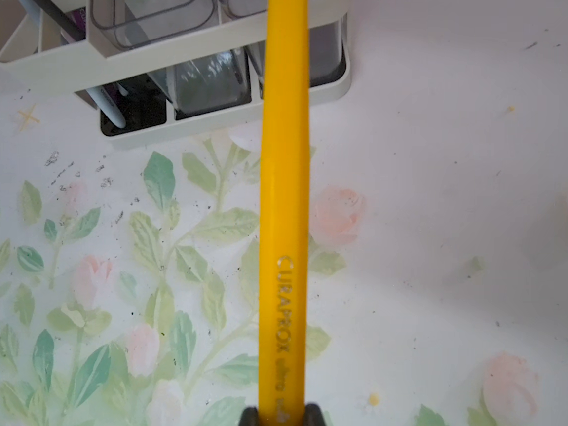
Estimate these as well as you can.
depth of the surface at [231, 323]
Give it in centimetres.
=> 26.2cm from the camera.
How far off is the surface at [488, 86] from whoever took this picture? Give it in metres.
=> 0.266m from the camera.
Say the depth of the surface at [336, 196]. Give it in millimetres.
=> The depth is 268mm.
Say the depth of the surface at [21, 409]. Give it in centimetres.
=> The camera is 27.9cm from the surface at [21, 409].
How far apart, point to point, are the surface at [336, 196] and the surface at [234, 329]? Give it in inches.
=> Around 5.1in, point to point.
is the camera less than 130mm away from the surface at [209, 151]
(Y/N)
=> N.
